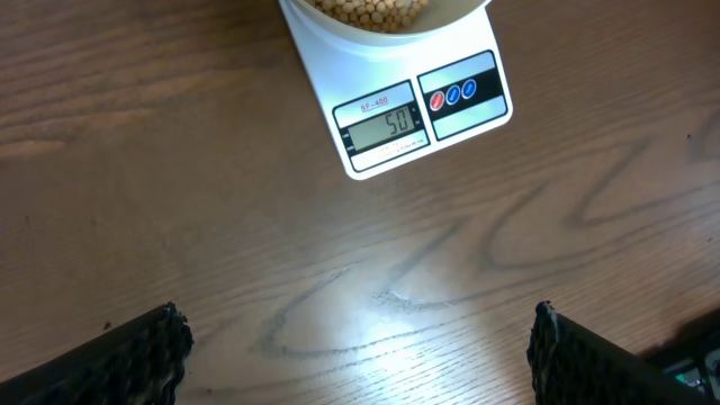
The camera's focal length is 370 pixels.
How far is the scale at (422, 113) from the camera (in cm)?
29.9
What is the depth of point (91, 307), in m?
0.293
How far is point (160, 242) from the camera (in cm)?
29.5
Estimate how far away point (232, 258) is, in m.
0.303
